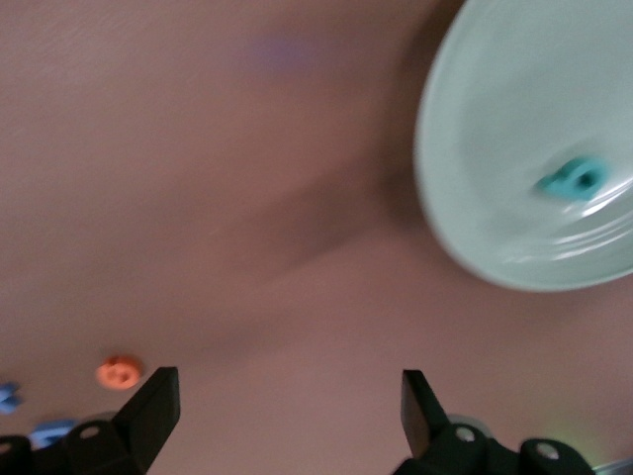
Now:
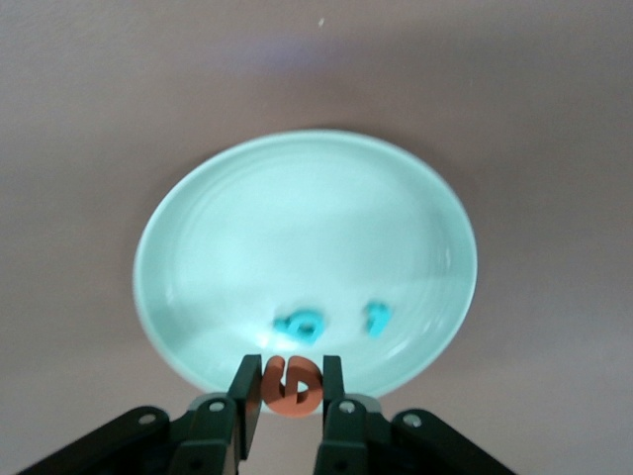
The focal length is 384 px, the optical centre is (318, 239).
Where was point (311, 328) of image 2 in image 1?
[587, 177]
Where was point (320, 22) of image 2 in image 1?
out of view
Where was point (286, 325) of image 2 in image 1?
[562, 181]
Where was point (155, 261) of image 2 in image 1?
[432, 113]
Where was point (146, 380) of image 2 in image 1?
[387, 295]
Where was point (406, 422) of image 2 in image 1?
on the gripper
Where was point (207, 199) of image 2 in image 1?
[484, 18]
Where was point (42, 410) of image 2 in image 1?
[278, 352]
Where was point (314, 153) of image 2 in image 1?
out of view
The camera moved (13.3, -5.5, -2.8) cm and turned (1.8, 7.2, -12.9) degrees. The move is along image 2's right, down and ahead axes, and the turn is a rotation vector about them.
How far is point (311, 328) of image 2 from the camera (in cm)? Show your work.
Match in image 1: (587, 177)
Lens distortion: small
With the camera's turn undone = (587, 177) rotated by (-1.8, -7.2, 12.9) degrees = (525, 245)
Parallax in x = 525 - 311 = 214 px
Pixels from centre = 525 - 318 = 207 px
Depth = (focal length * move right - pixels from centre * move ahead) / parallax = (384 * 13.3 - 207 * (-2.8)) / 214 = (5107.2 - (-579.6)) / 214 = 5686.8 / 214 = 26.6 cm
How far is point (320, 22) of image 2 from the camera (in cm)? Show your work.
Match in image 1: out of view, so can't triangulate
Depth by eye ≈ 17.9 cm
